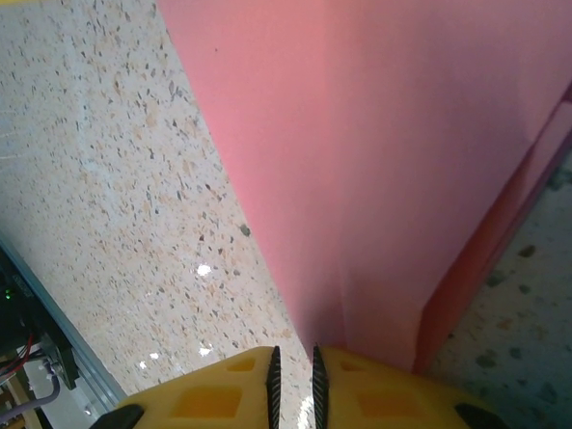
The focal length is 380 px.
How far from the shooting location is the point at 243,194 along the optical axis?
9.7 cm

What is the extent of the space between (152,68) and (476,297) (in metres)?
0.100

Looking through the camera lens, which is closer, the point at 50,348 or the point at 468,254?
the point at 468,254

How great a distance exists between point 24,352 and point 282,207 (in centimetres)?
42.7

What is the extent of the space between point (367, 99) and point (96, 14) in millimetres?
100

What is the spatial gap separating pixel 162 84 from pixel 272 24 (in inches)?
1.79

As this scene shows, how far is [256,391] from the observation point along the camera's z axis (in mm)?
67

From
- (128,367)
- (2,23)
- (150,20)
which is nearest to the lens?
(150,20)

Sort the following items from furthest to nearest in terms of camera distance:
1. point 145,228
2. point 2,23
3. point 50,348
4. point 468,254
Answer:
1. point 50,348
2. point 2,23
3. point 145,228
4. point 468,254

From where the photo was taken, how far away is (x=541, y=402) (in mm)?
61

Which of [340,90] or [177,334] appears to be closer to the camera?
[340,90]

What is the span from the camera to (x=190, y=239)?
0.408 ft

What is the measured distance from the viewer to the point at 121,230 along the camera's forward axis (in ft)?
0.539

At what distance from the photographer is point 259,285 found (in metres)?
0.106

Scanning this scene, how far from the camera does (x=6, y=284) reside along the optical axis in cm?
41.1

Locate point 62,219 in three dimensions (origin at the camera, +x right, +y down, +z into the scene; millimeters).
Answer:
(-131, 3, 222)

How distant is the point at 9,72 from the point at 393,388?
237 millimetres

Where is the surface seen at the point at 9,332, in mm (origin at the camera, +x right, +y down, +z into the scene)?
(-269, 114, 364)

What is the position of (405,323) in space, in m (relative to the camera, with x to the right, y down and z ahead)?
(0.024, 0.022, 0.074)

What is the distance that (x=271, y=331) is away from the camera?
10.9 centimetres

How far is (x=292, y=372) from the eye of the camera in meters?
0.108

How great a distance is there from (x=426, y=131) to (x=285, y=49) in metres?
0.033

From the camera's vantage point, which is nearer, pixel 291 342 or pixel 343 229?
pixel 343 229
